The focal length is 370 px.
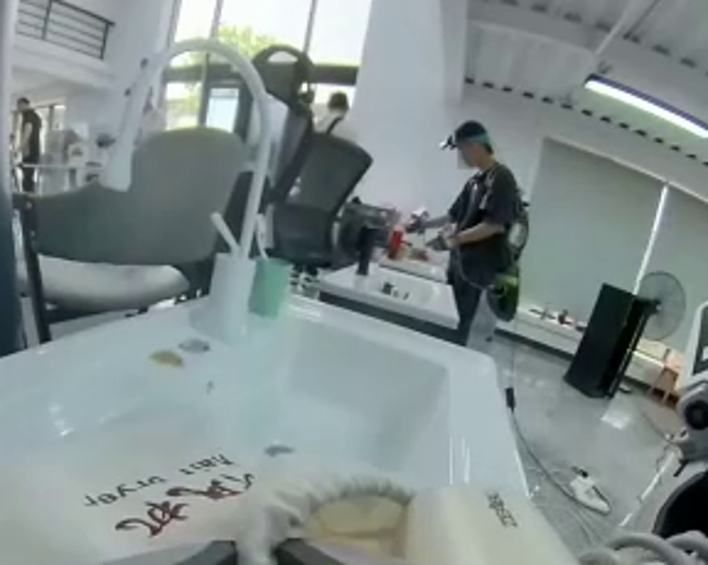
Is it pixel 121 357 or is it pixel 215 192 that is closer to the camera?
pixel 121 357

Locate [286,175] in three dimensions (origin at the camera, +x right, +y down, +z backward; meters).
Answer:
(-0.259, -0.437, -1.490)

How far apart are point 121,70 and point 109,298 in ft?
22.940

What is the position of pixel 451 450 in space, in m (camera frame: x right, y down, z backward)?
(0.109, 0.174, -0.375)

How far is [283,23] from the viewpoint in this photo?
207.12 inches

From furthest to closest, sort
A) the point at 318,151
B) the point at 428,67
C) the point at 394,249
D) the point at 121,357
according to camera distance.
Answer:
the point at 428,67, the point at 394,249, the point at 318,151, the point at 121,357

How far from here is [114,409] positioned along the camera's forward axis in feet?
0.903

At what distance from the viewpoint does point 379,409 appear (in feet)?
1.818

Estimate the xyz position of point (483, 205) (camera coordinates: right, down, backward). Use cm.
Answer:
(82.1, -49.7, -243.1)

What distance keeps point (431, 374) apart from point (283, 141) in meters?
1.046

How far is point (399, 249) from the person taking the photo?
232.6cm

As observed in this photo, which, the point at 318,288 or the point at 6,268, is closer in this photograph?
the point at 6,268

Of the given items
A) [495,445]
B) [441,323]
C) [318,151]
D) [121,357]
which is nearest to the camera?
[121,357]

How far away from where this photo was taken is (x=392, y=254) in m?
2.293

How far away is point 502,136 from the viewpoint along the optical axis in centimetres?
457.3

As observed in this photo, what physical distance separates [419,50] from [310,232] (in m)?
3.900

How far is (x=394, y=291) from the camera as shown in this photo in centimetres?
139.4

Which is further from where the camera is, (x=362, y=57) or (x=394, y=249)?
(x=362, y=57)

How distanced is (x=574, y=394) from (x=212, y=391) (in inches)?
157.39

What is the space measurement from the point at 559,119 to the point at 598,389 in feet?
10.195

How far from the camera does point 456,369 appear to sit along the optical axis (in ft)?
2.002

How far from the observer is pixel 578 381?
3.624 m

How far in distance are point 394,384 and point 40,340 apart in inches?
27.23
